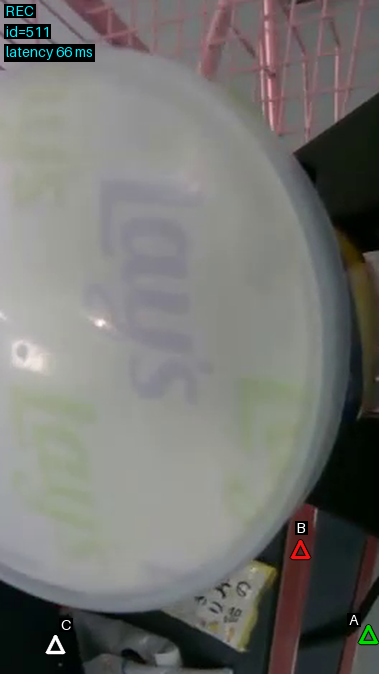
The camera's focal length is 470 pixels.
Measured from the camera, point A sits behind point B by 0.461 m.
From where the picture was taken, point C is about 0.639 m away.
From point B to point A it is 0.674 m.
